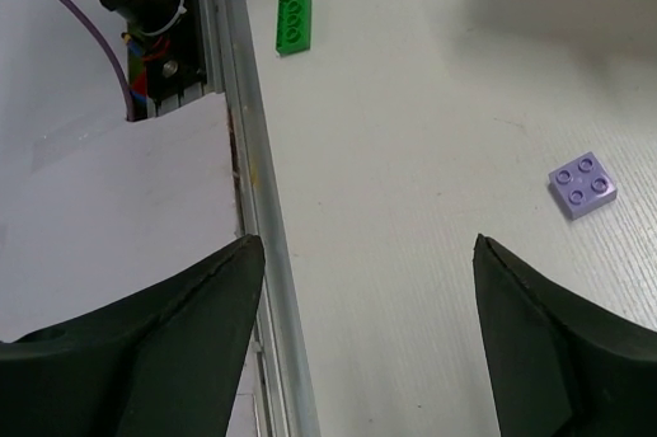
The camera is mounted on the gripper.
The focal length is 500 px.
Q: If a caption for this image read 'the purple brick at (582, 186) is on the left, the green brick at (294, 23) is on the right', would the caption contain an error?
A: yes
Q: Would it be false to say the green brick at (294, 23) is to the right of the purple brick at (582, 186) from the camera's view?
A: yes
Q: With depth measured from the camera, does `depth(the purple brick at (582, 186)) > depth(the green brick at (294, 23))` hold?
A: no
Q: If an ultrasonic sensor beside the lens pinged both, which echo would return last: the purple brick at (582, 186) or the green brick at (294, 23)?
A: the green brick
